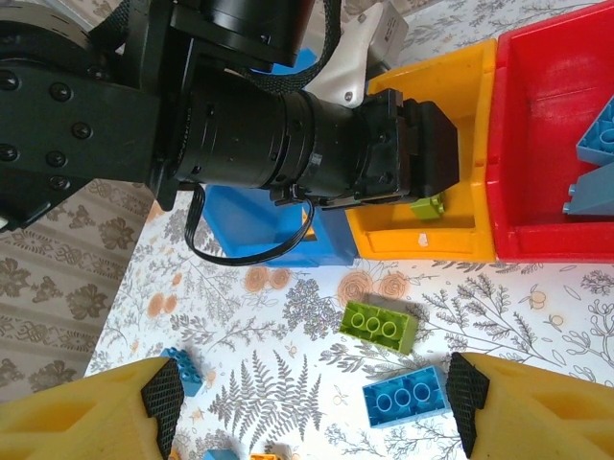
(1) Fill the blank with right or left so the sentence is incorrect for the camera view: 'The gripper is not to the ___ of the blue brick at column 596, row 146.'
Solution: Left.
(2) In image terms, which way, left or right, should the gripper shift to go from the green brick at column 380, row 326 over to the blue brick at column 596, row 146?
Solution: Right.
